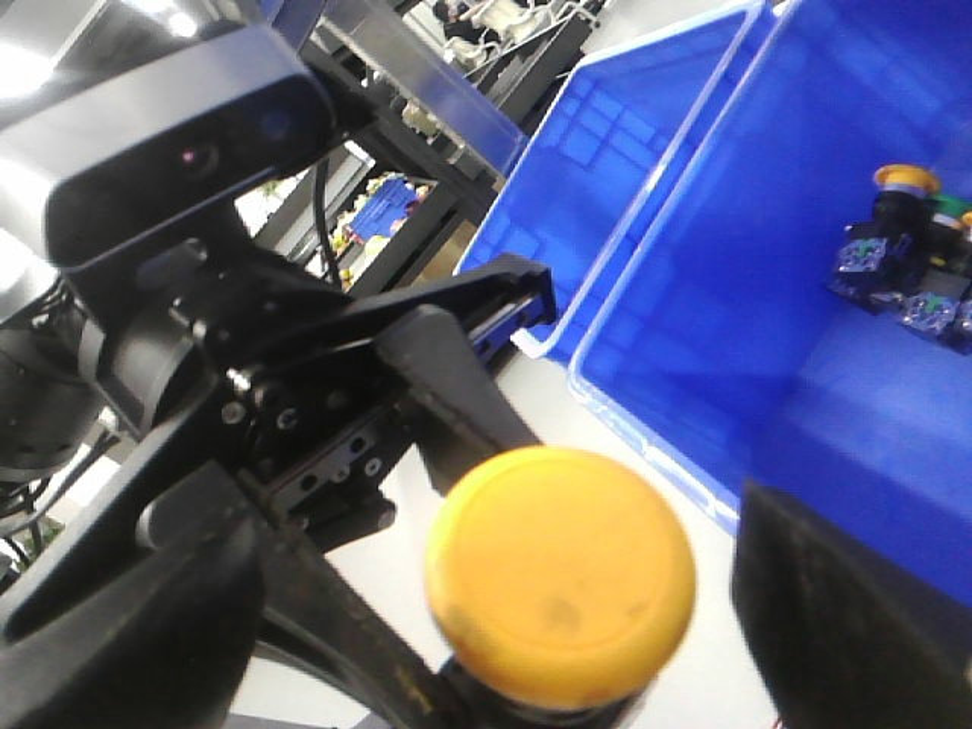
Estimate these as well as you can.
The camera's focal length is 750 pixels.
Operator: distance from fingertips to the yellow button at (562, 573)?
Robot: About 1.7 centimetres
